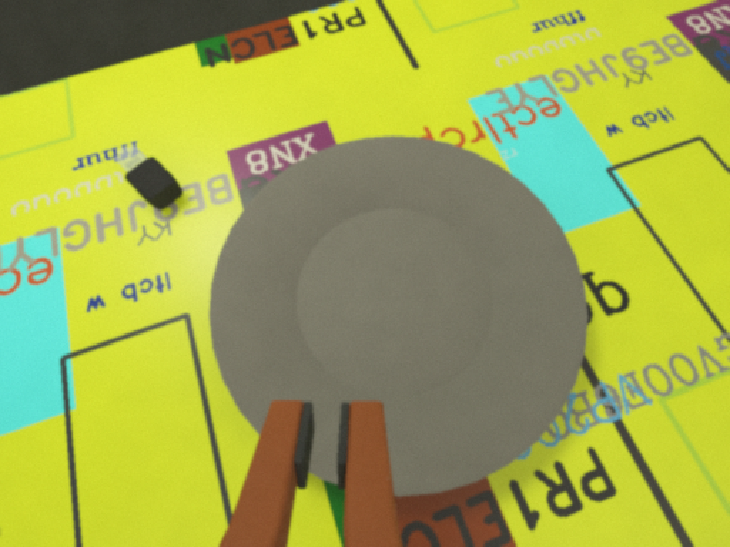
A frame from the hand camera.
Of the spot at pixel (407,449) and the plate seen at (402,306), the more remote from the camera is the plate seen at (402,306).
Seen from the camera, the plug seen at (148,177) lies further off than the spot at pixel (104,449) by about 3.2 cm.
Of the spot at pixel (429,385) and the spot at pixel (670,76), the one sitting further away is the spot at pixel (670,76).
From the viewpoint of this photo, the spot at pixel (722,271) is 18.0 cm away.
From the viewpoint of this photo, the spot at pixel (110,399) is 16.7 cm away.
The spot at pixel (146,439) sits 16.1 cm from the camera.
